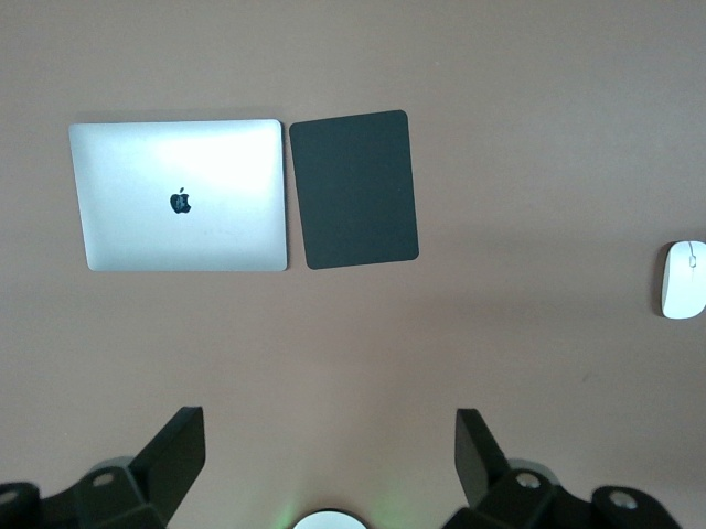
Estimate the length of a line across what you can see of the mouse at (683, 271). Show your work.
Actual size ≈ 11.1 cm
Edges: (683, 241), (683, 317)
Size in the image = 317 − 241 = 76 px
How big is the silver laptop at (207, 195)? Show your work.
Actual size ≈ 30.1 cm
Edges: (79, 199), (284, 194)
Size in the image = √((284 − 79)² + (199 − 194)²) = 205 px
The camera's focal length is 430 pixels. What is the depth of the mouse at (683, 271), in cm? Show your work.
Depth = focal length × actual size / size in the image = 430 × 11.1 / 76 = 62.8 cm
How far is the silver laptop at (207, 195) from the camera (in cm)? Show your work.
Depth = focal length × actual size / size in the image = 430 × 30.1 / 205 = 63.1 cm
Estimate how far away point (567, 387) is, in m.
0.648
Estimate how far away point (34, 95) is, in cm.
59.2
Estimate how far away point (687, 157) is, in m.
0.577
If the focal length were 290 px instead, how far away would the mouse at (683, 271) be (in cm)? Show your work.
Depth = focal length × actual size / size in the image = 290 × 11.1 / 76 = 42.4 cm
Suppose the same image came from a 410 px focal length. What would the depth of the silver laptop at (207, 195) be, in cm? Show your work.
Depth = focal length × actual size / size in the image = 410 × 30.1 / 205 = 60.2 cm
